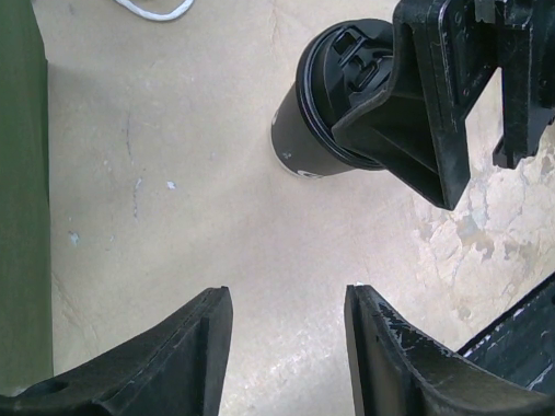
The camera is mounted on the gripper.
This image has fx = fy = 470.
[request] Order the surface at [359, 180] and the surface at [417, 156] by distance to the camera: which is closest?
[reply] surface at [417, 156]
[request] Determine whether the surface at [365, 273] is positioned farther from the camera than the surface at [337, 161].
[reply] yes
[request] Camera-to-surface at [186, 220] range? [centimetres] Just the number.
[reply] 34.0
